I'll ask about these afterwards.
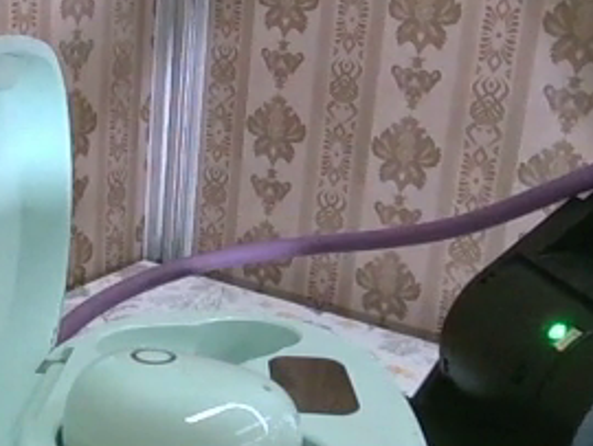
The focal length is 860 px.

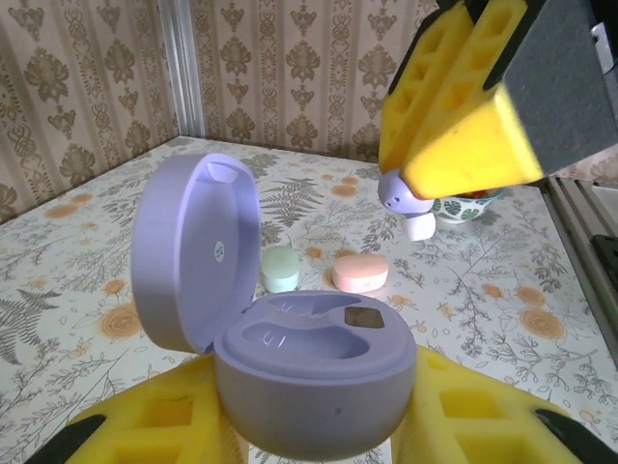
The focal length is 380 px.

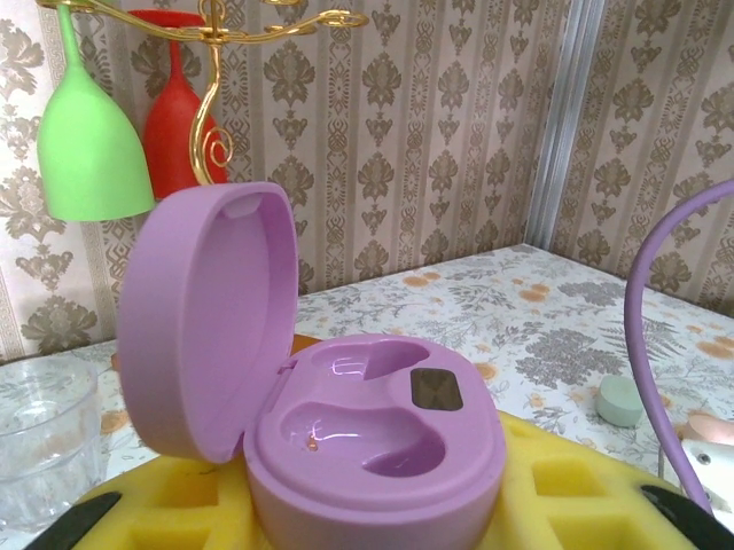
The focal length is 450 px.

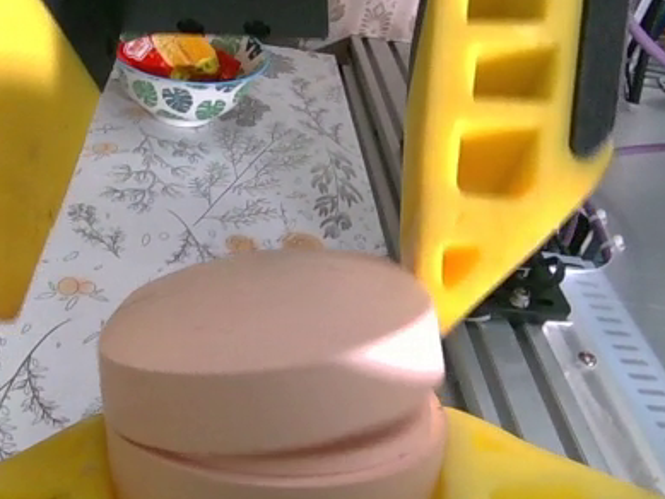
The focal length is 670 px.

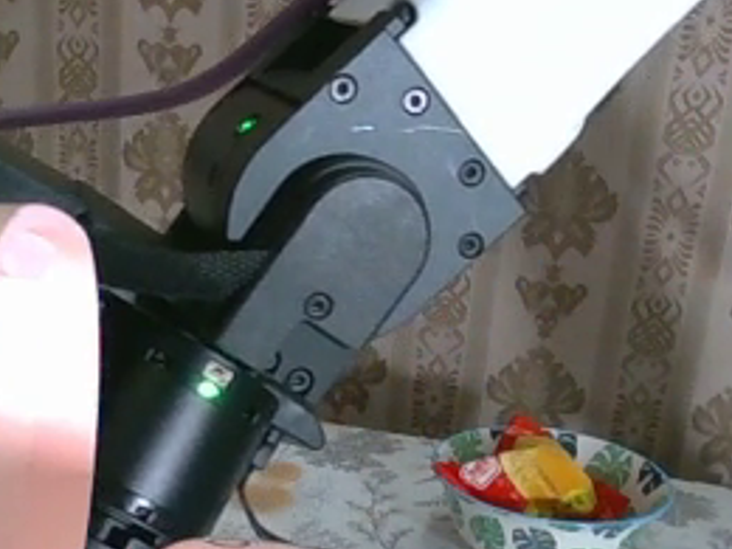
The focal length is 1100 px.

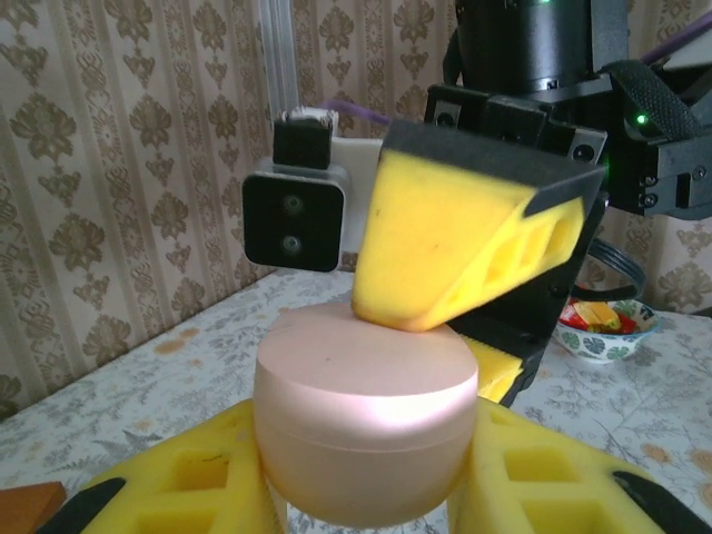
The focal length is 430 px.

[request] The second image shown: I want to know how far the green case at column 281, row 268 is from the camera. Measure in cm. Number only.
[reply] 38.6
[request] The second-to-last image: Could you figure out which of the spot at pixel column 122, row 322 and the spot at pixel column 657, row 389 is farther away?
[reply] spot at pixel column 657, row 389
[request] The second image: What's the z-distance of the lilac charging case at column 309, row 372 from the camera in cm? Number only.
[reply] 5.7
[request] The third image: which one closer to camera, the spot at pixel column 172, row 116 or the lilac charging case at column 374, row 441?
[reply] lilac charging case at column 374, row 441
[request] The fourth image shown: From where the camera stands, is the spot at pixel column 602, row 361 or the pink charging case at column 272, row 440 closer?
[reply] pink charging case at column 272, row 440
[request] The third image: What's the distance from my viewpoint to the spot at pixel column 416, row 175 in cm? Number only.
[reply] 72.3
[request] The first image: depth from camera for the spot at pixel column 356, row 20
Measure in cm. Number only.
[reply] 83.3
